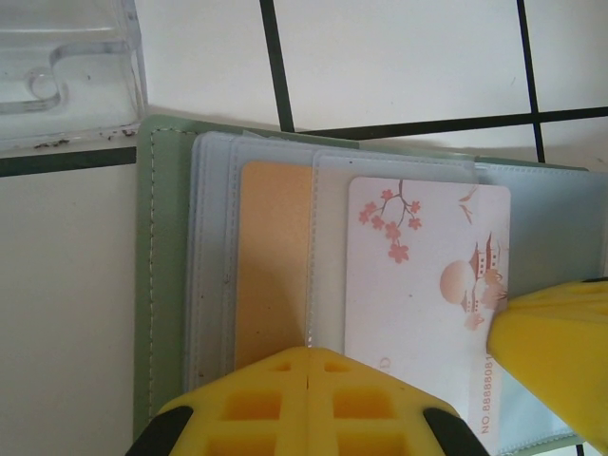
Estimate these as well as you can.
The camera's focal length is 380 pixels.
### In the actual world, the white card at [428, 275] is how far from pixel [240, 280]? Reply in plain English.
The distance of the white card at [428, 275] from pixel [240, 280] is about 5.3 centimeters.

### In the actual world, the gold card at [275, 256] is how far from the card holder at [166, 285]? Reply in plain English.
The distance of the gold card at [275, 256] from the card holder at [166, 285] is about 2.6 centimeters.

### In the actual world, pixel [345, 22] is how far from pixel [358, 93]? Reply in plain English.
The distance of pixel [345, 22] from pixel [358, 93] is about 2.1 centimeters.

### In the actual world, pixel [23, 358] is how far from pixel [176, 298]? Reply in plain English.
The distance of pixel [23, 358] from pixel [176, 298] is about 3.4 centimeters.

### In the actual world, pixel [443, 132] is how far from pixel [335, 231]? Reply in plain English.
The distance of pixel [443, 132] from pixel [335, 231] is about 5.7 centimeters.

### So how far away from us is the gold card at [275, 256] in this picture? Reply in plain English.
Relative to the camera, the gold card at [275, 256] sits at a depth of 9.0 centimeters.

